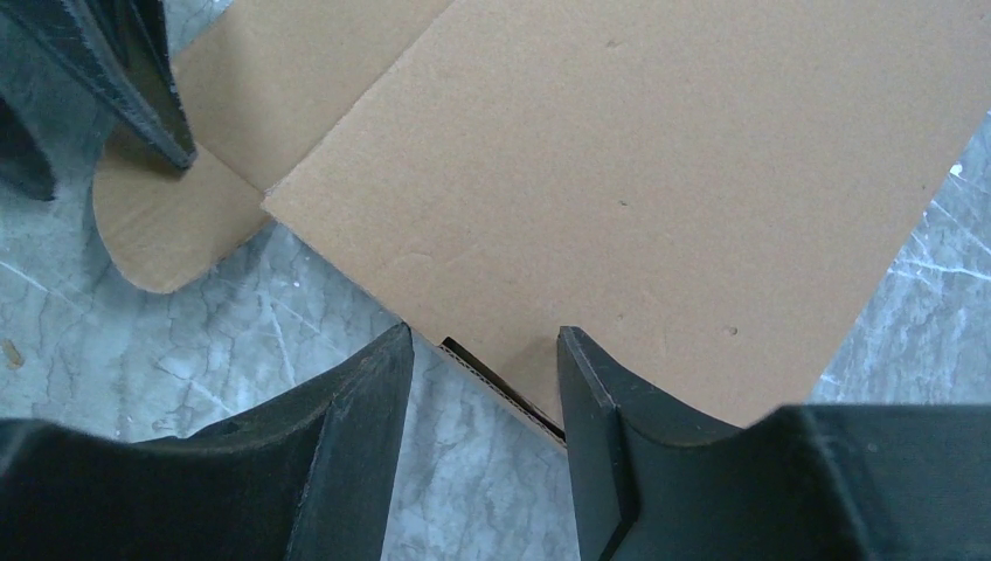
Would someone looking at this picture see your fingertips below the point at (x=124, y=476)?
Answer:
no
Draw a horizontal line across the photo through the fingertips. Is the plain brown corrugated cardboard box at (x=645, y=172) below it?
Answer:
no
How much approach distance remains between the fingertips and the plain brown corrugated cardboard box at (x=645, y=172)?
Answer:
approximately 45 mm
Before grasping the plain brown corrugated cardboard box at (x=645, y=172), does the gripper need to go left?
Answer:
no
